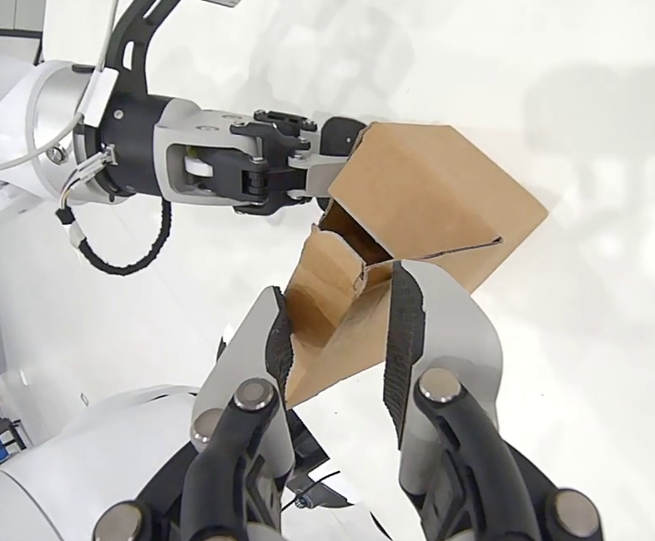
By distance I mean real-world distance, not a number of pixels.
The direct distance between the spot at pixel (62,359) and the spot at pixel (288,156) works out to 362.2 centimeters.
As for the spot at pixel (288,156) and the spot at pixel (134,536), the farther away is the spot at pixel (288,156).
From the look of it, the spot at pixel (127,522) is 6.6 centimeters from the camera.
